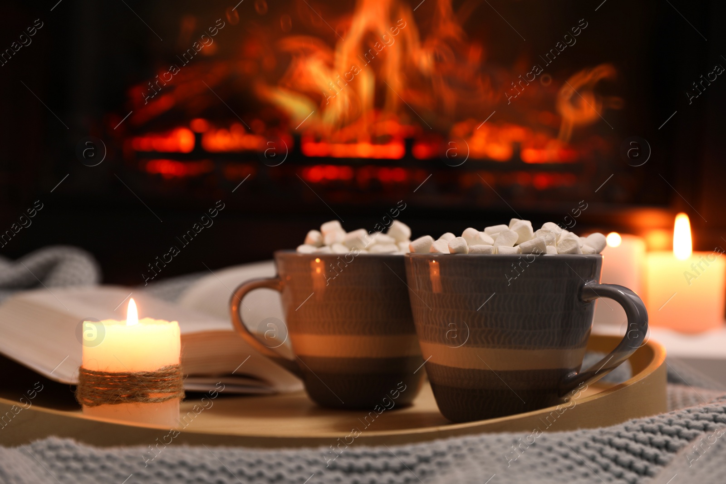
The mug handle at <626, 342> is roughly 3.8 cm across.
The span of the glowing candle at <134, 357> from edge to edge is 5.1 cm.
Based on the photo, the length of the twine wrapping on candle at <129, 386> is estimated at 5.5 cm.
Judging by eye, the ceramic mug at <512, 328> is 51.9 cm from the camera.
Of the mug handle at <626, 342> and the pile of marshmallows at <512, 242>, the bigger one in real life is the pile of marshmallows.
